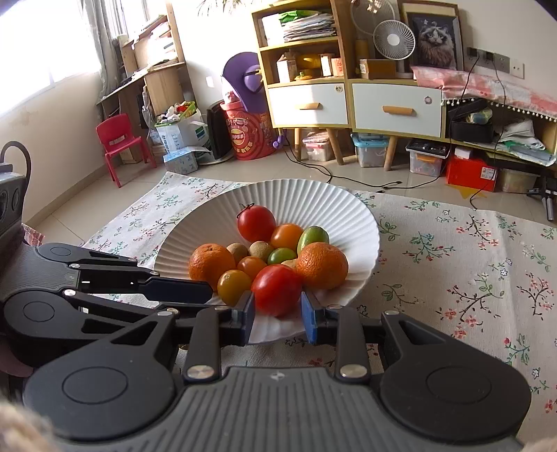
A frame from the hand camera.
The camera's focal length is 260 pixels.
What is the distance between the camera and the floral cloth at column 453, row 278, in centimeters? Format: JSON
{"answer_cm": 19.4}

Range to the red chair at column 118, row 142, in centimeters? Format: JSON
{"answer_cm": 168.7}

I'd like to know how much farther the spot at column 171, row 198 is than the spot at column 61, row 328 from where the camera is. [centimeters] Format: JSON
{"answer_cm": 35.2}

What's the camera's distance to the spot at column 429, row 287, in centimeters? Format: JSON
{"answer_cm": 19.5}

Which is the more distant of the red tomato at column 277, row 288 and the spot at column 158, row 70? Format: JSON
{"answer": "spot at column 158, row 70"}

